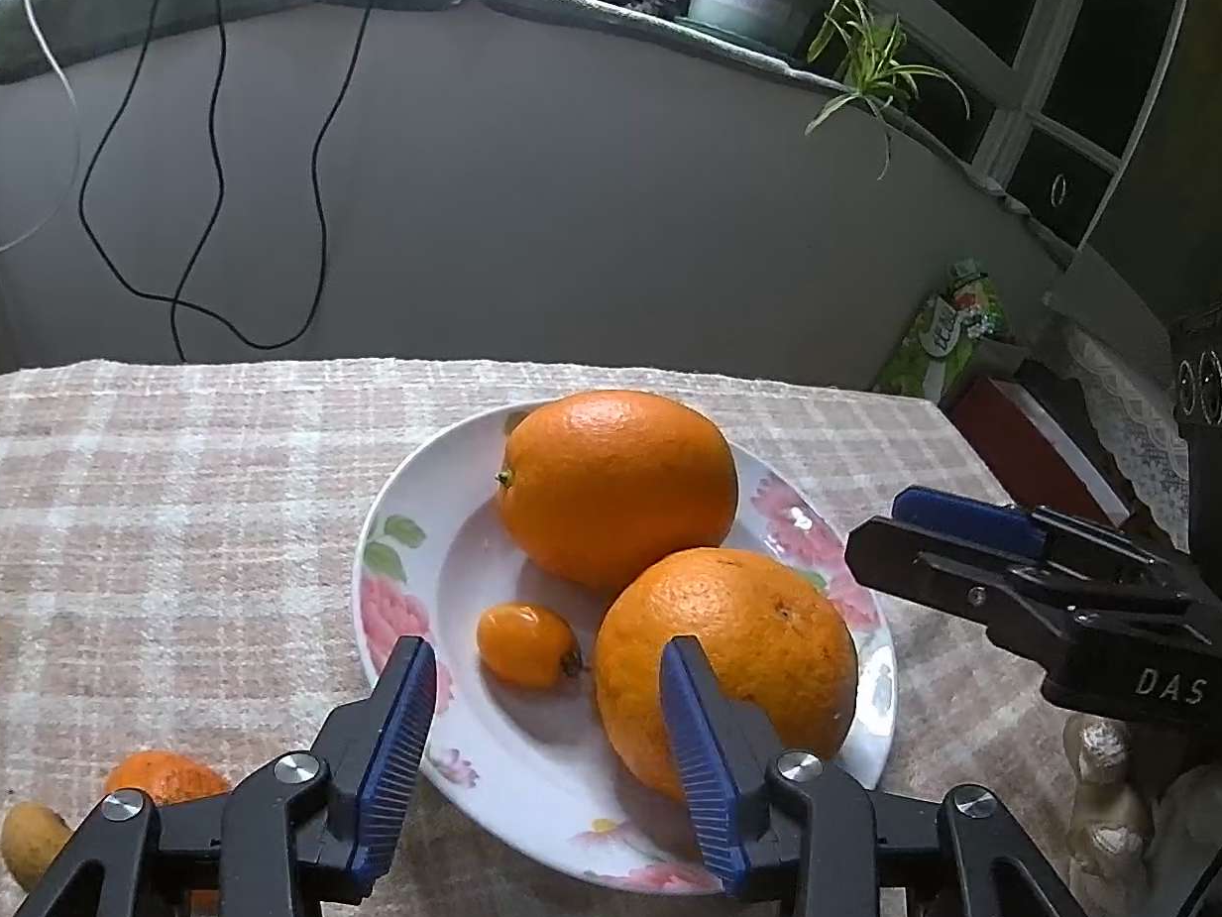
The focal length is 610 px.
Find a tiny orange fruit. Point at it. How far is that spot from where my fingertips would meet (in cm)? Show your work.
Where the fingertips would meet: pixel (548, 653), depth ≈ 13.1 cm
Tiny orange fruit: pixel (523, 642), depth ≈ 16.6 cm
Forward = object depth - fingertip depth = 16.6 - 13.1 = 3.5 cm
Right of the fingertips ≈ -0.7 cm
Down from the fingertips ≈ 0.6 cm
Distance = √(forward² + right² + down²) = √(3.5² + (-0.7)² + 0.6²) = 3.6 cm
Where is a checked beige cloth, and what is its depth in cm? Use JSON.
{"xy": [150, 530], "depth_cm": 18.3}
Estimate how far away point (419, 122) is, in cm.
42.9
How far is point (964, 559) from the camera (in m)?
0.132
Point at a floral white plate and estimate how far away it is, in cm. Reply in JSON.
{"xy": [529, 763], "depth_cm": 15.1}
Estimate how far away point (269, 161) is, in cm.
40.0
